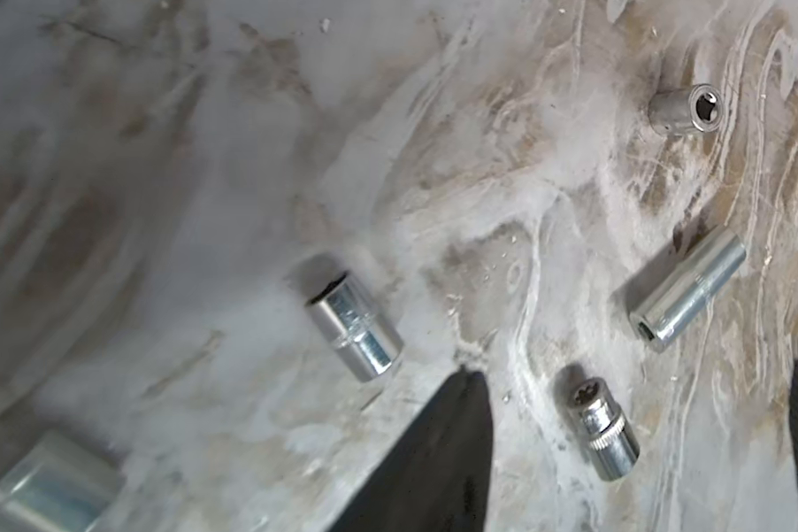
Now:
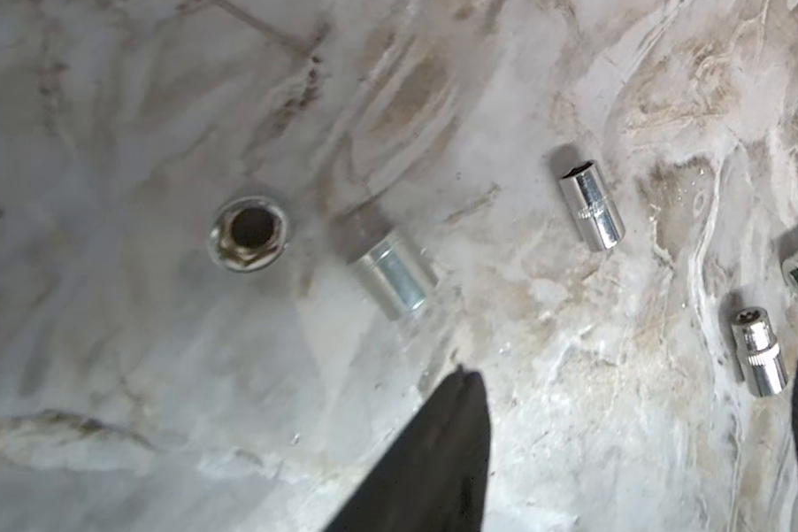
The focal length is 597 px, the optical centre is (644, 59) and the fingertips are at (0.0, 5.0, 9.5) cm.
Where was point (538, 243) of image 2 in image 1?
[290, 385]
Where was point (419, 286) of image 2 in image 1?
[91, 500]
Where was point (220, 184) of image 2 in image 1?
out of view
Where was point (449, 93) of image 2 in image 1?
[127, 234]
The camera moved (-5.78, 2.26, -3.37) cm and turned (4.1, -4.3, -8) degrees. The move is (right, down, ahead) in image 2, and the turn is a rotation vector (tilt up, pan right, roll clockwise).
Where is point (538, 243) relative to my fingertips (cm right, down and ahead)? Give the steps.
Match in image 1: (290, 385)
Lens distortion: small
With the camera's turn undone = (290, 385) rotated by (-4.1, 4.3, 8) degrees = (292, 377)
Shift in x = 292 - 538 = -246 px
Pixels from centre = 292 - 644 = -352 px
Depth = (focal length * move right - pixels from centre * move ahead) / shift = (597 * (-5.78) - (-352) * (-3.37)) / (-246) = (-3450.66 - 1186.24) / (-246) = -4636.9 / (-246) = 18.8 cm
Right of the camera ~ -3.4 cm
Down from the camera ~ 5.4 cm
Offset = (right, down, depth) - fingertips = (-3.4, 5.4, 18.8) - (0.0, 5.0, 9.5) = (-3.4, 0.4, 9.3) cm
Would closing now pinch that exact spot? no
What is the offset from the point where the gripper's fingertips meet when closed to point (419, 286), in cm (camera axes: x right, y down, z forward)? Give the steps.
Match in image 1: (91, 500)
Lens distortion: small
With the camera's turn undone = (91, 500) rotated by (-4.1, 4.3, 8) degrees = (88, 457)
Shift in x = 88 - 419 = -331 px
Pixels from centre = 88 - 644 = -556 px
Depth = (focal length * move right - pixels from centre * move ahead) / shift = (597 * (-5.78) - (-556) * (-3.37)) / (-331) = (-3450.66 - 1873.72) / (-331) = -5324.38 / (-331) = 16.1 cm
Right of the camera ~ -6.1 cm
Down from the camera ~ 5.7 cm
Offset = (right, down, depth) - fingertips = (-6.1, 5.7, 16.1) - (0.0, 5.0, 9.5) = (-6.1, 0.7, 6.6) cm
Would closing now pinch that exact spot? no
